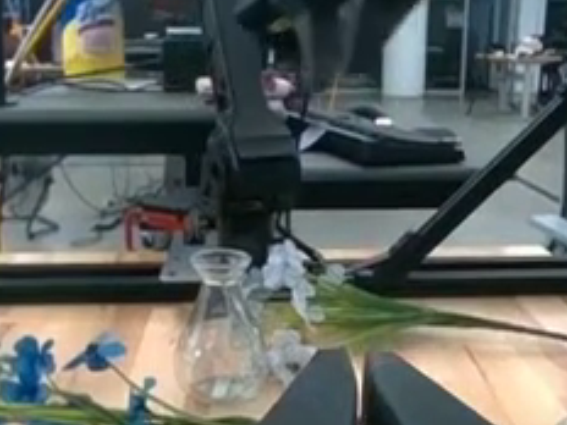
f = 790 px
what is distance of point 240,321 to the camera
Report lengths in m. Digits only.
0.555

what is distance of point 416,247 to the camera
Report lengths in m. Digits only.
0.765

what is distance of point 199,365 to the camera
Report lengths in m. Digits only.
0.557

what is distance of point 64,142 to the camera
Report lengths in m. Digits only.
1.055

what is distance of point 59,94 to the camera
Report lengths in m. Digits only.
1.189

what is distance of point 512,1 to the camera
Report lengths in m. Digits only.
3.773

